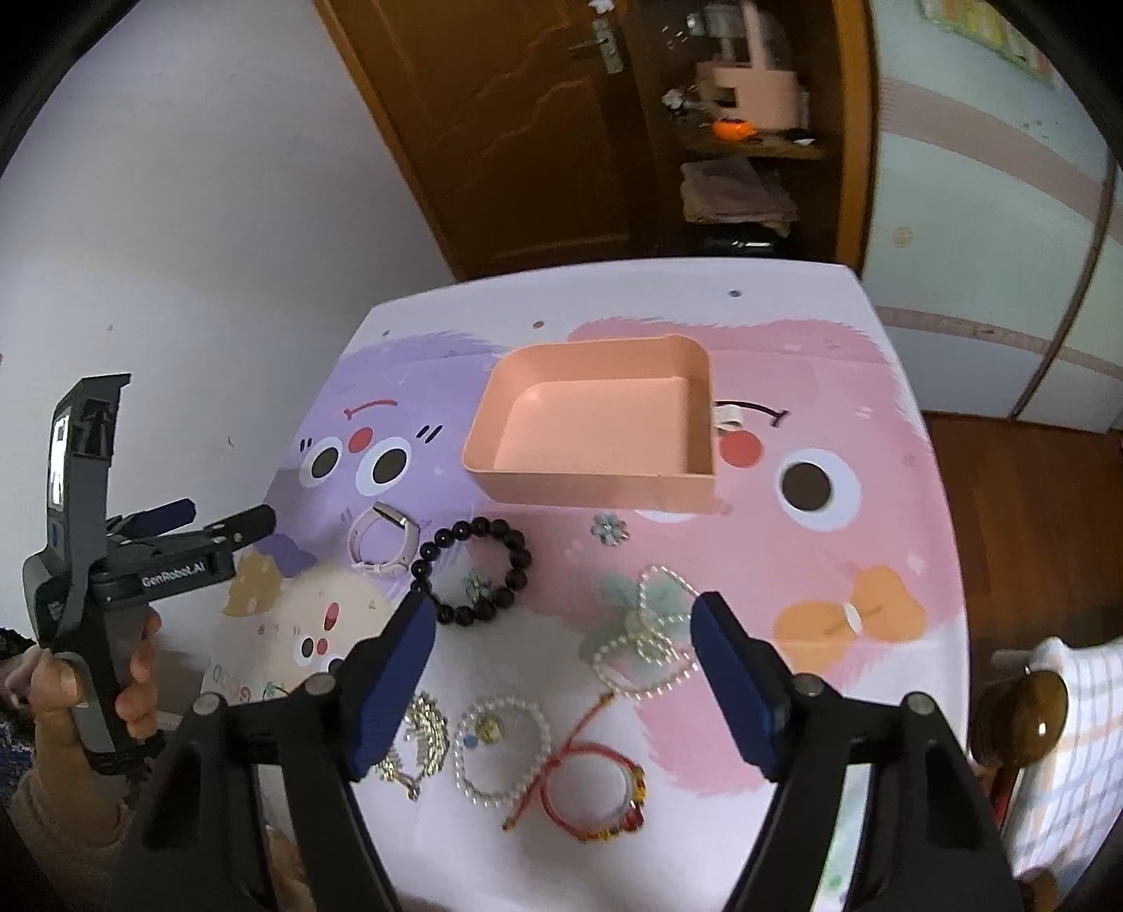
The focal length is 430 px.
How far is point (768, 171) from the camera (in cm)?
87.9
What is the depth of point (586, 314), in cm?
43.2
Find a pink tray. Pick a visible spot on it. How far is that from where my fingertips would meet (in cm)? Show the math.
Where the fingertips would meet: pixel (566, 601), depth ~ 12.9 cm
Pink tray: pixel (610, 422), depth ~ 34.6 cm
Forward = object depth - fingertip depth = 34.6 - 12.9 = 21.7 cm
Right of the fingertips ~ 3.7 cm
Down from the fingertips ~ -8.6 cm
Straight-line distance = sqrt(forward**2 + right**2 + down**2) = sqrt(21.7**2 + 3.7**2 + (-8.6)**2) = 23.6 cm
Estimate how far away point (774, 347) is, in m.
0.349
